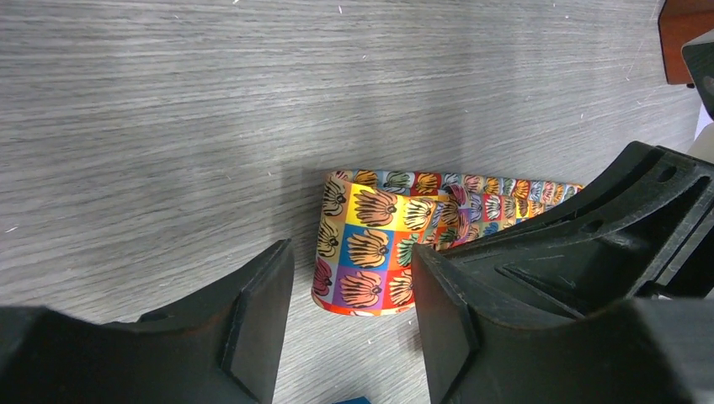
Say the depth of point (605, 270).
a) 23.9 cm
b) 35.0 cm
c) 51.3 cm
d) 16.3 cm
d
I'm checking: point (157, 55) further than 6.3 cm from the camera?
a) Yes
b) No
a
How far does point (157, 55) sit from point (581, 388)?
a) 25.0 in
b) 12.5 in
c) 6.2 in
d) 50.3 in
c
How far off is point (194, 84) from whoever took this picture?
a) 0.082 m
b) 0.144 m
b
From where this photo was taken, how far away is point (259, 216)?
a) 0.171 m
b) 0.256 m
a
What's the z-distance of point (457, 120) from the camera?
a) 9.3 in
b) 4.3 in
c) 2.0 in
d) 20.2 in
a
